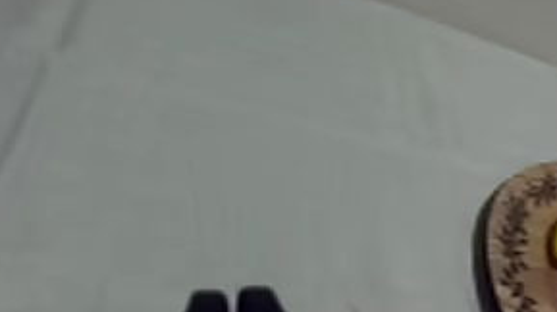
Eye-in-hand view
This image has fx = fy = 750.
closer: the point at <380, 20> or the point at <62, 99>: the point at <62, 99>
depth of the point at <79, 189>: 393mm
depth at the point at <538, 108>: 632mm
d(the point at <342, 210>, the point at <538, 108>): 276mm
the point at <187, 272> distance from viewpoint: 373mm
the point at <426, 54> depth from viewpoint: 636mm
